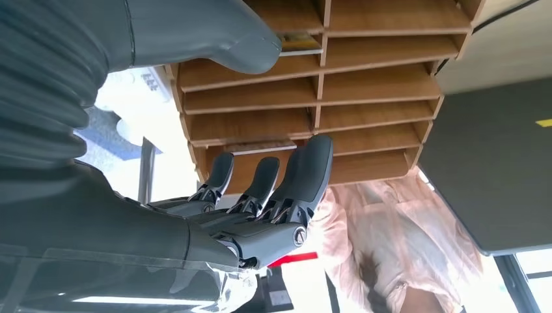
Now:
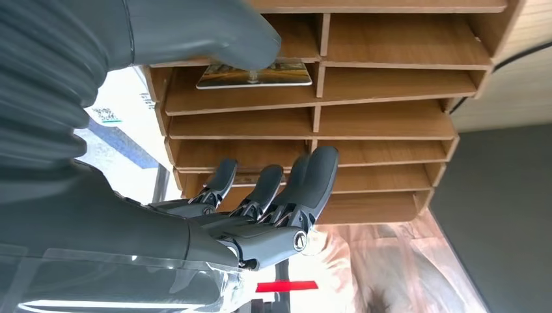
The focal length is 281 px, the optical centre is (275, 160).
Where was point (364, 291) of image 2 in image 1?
[355, 254]
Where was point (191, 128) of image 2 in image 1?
[205, 102]
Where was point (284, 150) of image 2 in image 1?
[290, 118]
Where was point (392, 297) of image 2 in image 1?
[381, 256]
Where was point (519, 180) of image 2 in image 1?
[493, 134]
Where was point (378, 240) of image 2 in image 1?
[366, 207]
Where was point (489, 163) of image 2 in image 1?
[466, 121]
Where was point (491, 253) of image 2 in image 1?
[472, 195]
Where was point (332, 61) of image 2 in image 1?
[334, 31]
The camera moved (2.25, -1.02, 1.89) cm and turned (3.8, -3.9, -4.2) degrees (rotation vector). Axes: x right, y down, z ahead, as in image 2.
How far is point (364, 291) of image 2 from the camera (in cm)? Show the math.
Same point in image 1: (355, 254)
Lens distortion: small
With the camera's turn undone = (355, 254) rotated by (-3.8, 3.9, 4.2) degrees = (370, 284)
Parallax in y = 284 − 291 = -7 px, too small to triangulate
Depth by eye ≈ 69.9 cm
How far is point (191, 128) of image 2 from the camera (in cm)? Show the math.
Same point in image 1: (205, 102)
Lens distortion: small
With the camera's turn undone = (205, 102) rotated by (-3.8, 3.9, 4.2) degrees = (229, 118)
Parallax in x = 229 − 191 = 38 px
Pixels from centre = 229 − 275 = -46 px
Depth = (focal length × move right − pixels from centre × move ahead) / parallax = (281 × 2.25 − (-46) × 1.89) / 38 = (632.25 − (-86.94)) / 38 = 719.19 / 38 = 18.9 cm
